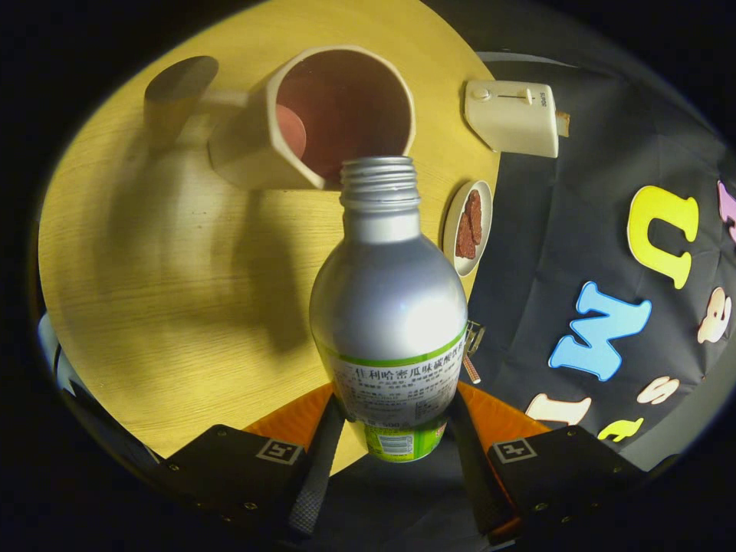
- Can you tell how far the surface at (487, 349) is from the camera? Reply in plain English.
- The surface at (487, 349) is at a depth of 0.709 m.
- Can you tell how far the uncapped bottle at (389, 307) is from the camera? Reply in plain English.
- The uncapped bottle at (389, 307) is at a depth of 0.075 m.
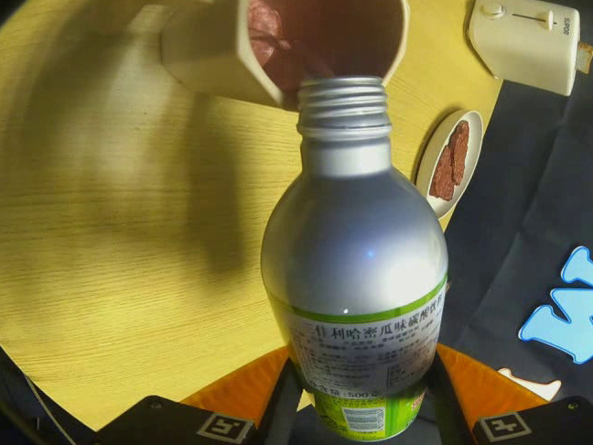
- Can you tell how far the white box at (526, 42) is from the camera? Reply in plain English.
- The white box at (526, 42) is at a depth of 0.235 m.
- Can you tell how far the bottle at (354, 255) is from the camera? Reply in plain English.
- The bottle at (354, 255) is at a depth of 0.074 m.
